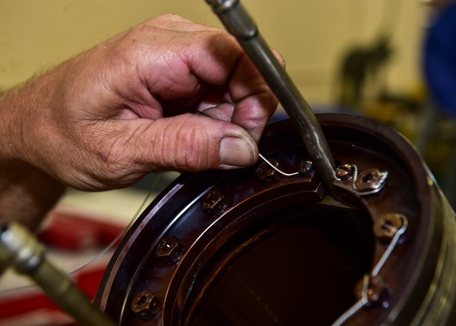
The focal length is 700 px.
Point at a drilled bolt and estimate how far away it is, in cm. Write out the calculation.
Location: (375, 292)
Edges: (358, 282), (389, 300)
Apparent size = √((389 − 358)² + (300 − 282)²) = 36 px
Physical size ≈ 1.6 cm
Distance = focal length × physical size ÷ apparent size = 700 × 1.6 ÷ 36 = 31.1 cm
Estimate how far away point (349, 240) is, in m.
0.406
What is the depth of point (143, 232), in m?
0.387
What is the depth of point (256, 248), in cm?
40.5
